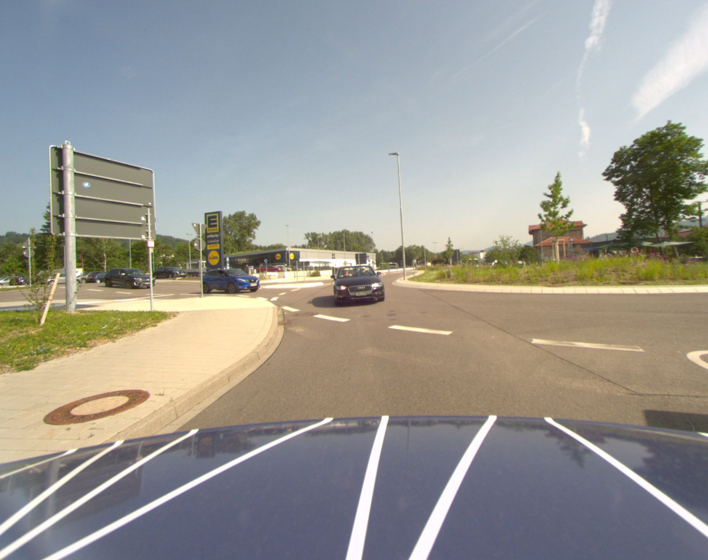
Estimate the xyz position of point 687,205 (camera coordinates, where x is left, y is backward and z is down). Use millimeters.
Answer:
(-38133, -31868, -8440)

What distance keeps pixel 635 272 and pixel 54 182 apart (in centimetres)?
2295

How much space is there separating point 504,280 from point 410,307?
7.08 m

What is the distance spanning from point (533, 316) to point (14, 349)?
10776 millimetres

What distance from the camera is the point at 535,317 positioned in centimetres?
777

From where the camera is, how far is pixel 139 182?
13.4 metres

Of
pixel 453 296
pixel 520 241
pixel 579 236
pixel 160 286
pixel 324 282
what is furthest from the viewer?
pixel 579 236

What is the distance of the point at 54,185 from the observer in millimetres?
11224

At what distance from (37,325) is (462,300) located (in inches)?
459

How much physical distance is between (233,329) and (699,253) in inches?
1930

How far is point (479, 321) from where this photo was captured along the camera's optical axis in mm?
7702

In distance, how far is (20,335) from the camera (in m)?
7.68

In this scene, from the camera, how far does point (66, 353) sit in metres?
6.10

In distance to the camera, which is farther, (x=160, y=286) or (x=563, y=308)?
(x=160, y=286)

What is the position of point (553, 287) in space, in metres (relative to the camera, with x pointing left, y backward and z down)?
(-8.67, -12.90, 0.35)

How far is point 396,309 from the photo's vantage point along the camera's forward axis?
1035 cm

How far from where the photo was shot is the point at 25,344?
678 cm

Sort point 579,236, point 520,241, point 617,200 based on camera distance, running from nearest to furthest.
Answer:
point 520,241 → point 617,200 → point 579,236

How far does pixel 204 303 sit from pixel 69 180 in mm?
6266

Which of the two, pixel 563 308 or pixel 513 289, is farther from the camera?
pixel 513 289

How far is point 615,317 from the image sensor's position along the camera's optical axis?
702 cm

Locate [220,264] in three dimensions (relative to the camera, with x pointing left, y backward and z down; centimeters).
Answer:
(1594, -4076, -208)

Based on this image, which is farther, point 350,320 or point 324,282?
point 324,282
